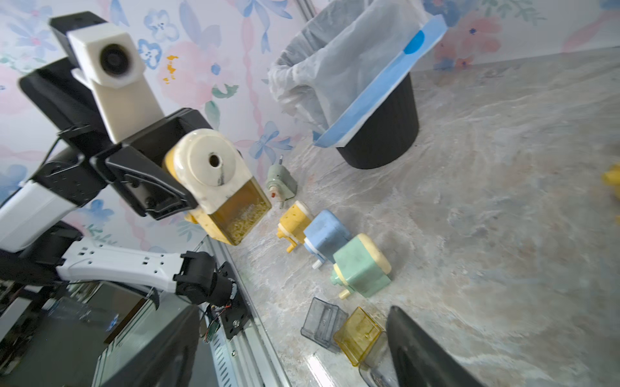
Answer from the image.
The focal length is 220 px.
**Estimate the camera's range to the spot at (461,56). Give it in mm.**
About 525 mm.

**Estimate the camera's range to the spot at (331,202). Give it in mm.**
About 522 mm.

**Estimate the camera's range to the spot at (329,322). Give it in mm.**
About 333 mm.

**Estimate the camera's range to the spot at (118,132). Give it in mm.**
About 192 mm.

**Estimate the camera's range to the spot at (220,218). Give it in mm.**
About 168 mm.

